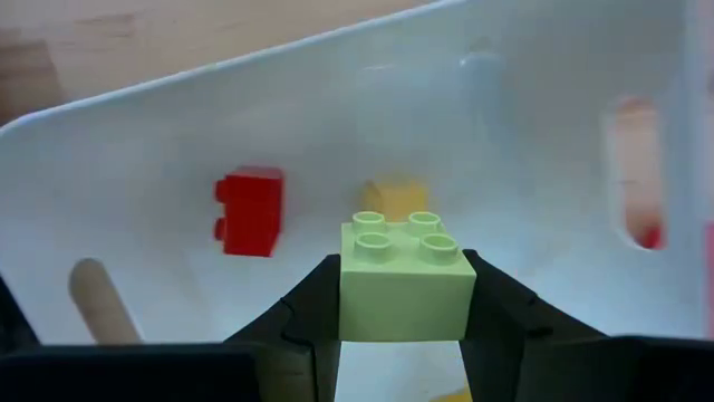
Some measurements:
What's the distance to the light green brick @ x=404, y=279 from the camera position?
(A) 83 millimeters
(B) 21 millimeters
(C) 42 millimeters
(D) 164 millimeters
-> (A) 83 millimeters
What's the distance to the red brick @ x=251, y=210 from the camera position?
(A) 34 millimeters
(B) 16 millimeters
(C) 148 millimeters
(D) 71 millimeters
-> (C) 148 millimeters
What's the distance to the point at x=273, y=18 from the camera position?
(A) 588 millimeters
(B) 307 millimeters
(C) 84 millimeters
(D) 160 millimeters
-> (D) 160 millimeters
